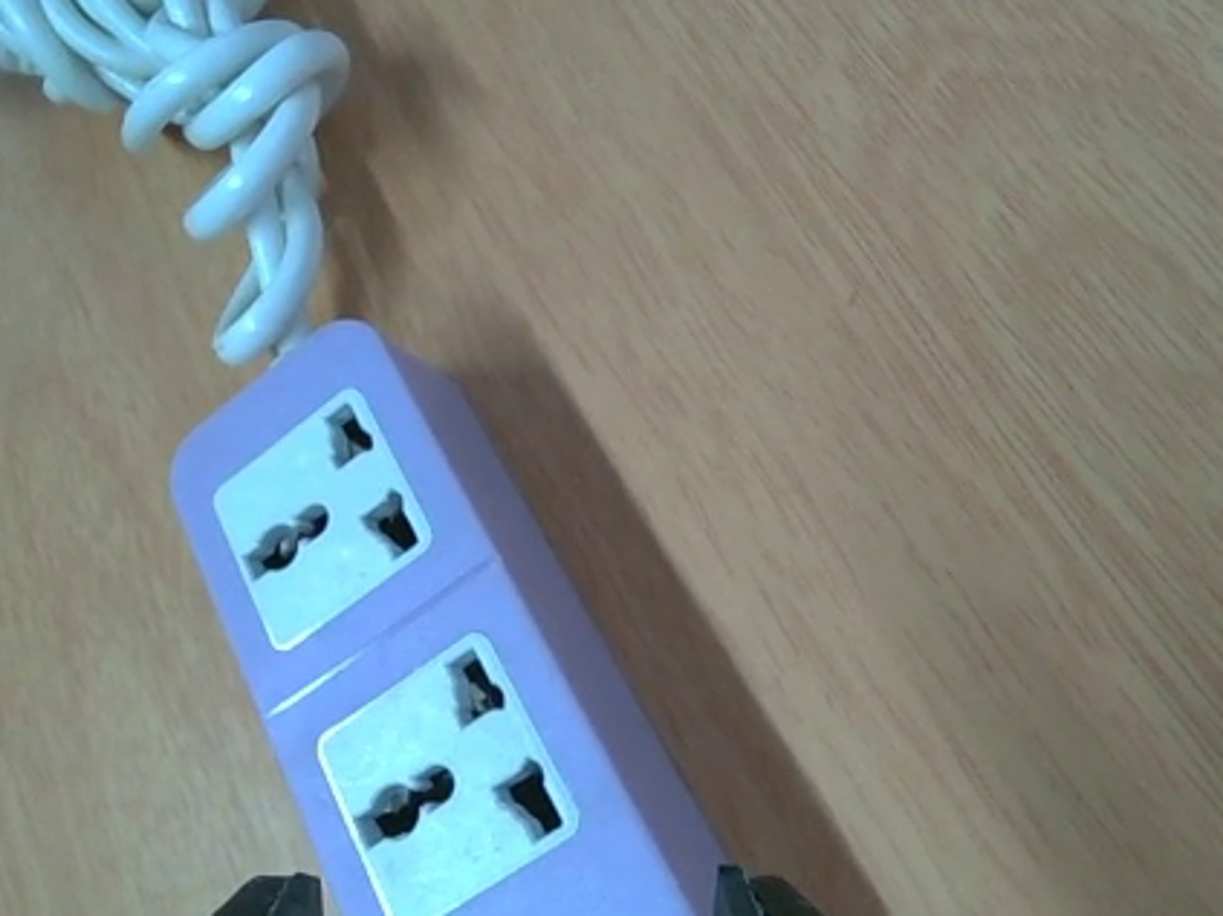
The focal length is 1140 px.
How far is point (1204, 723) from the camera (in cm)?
15.5
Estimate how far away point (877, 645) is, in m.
0.176
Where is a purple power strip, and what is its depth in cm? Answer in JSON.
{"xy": [521, 856], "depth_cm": 16.0}
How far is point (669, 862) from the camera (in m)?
0.153
